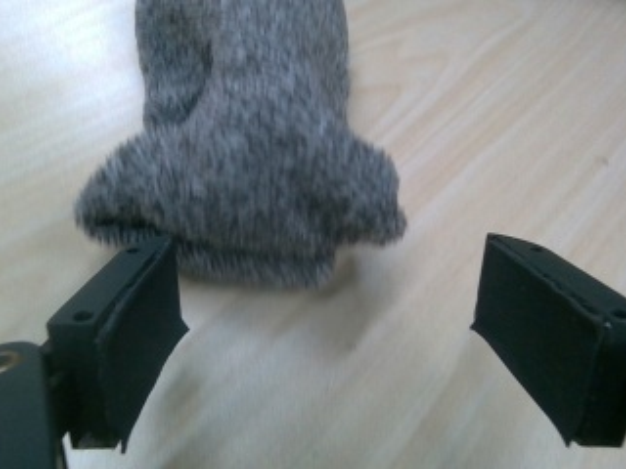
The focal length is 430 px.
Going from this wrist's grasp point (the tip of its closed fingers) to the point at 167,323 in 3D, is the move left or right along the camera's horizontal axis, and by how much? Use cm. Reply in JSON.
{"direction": "left", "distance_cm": 3.4}

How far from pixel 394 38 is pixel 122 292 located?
20.1 cm

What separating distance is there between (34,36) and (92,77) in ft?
0.125

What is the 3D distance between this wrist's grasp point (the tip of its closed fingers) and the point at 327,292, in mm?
29

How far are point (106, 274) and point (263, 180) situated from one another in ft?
0.162

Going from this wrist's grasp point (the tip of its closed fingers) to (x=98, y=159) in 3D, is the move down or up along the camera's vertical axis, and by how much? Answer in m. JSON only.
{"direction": "up", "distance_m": 0.036}

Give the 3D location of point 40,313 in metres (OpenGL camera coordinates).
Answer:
(-0.081, -0.024, -0.121)

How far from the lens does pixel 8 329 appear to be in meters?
0.118

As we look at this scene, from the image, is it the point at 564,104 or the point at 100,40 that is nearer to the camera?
the point at 100,40

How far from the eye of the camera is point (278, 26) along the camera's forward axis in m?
0.109

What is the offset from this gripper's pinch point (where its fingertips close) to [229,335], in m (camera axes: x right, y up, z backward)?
(-0.028, -0.023, -0.014)

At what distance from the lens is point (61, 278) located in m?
0.128

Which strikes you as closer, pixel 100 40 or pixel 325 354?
pixel 325 354

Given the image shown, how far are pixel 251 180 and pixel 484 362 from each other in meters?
0.092

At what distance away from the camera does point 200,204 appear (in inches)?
4.46

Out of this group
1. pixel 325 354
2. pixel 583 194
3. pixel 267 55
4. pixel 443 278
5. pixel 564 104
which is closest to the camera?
pixel 267 55

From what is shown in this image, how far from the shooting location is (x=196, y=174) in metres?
0.111

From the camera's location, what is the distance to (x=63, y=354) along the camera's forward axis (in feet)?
0.204

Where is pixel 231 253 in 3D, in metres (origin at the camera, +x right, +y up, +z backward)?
(-0.025, -0.006, -0.129)

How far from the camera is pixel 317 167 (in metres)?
0.111

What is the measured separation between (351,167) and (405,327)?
0.058 meters

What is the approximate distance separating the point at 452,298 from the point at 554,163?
0.088m

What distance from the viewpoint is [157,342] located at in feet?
0.273

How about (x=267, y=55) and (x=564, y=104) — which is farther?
(x=564, y=104)

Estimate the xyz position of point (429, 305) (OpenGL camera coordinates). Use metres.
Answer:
(0.038, -0.024, -0.144)

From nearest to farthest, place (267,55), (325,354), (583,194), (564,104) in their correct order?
(267,55) → (325,354) → (583,194) → (564,104)

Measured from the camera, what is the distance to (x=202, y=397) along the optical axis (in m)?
0.118
